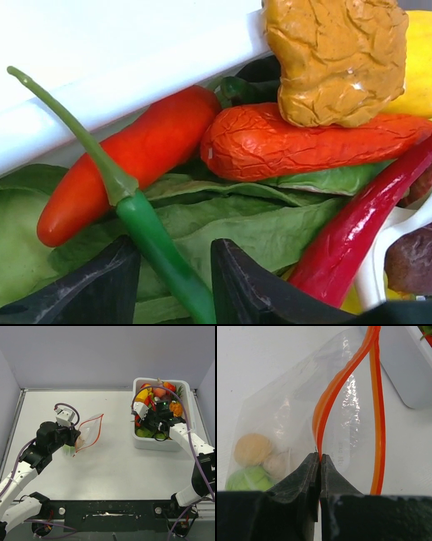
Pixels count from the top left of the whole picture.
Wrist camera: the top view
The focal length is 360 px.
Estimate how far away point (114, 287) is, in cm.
10.0
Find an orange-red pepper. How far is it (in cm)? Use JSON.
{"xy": [138, 155], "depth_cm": 14.5}
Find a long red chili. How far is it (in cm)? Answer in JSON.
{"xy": [363, 217], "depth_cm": 18.7}
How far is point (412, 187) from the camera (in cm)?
22.1
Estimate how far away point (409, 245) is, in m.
0.24
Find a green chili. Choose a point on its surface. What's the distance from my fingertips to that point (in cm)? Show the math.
Where the fingertips would meet: at (174, 242), depth ≈ 14.9 cm
Green chili: at (150, 225), depth ≈ 12.7 cm
Ahead = object depth - fingertip depth = 12.7 - 14.9 = -2.2 cm
Right of the fingertips ≈ -0.8 cm
Down from the fingertips ≈ -0.9 cm
Distance = sqrt(ahead^2 + right^2 + down^2) = sqrt((-2.2)^2 + (-0.8)^2 + (-0.9)^2) = 2.5 cm
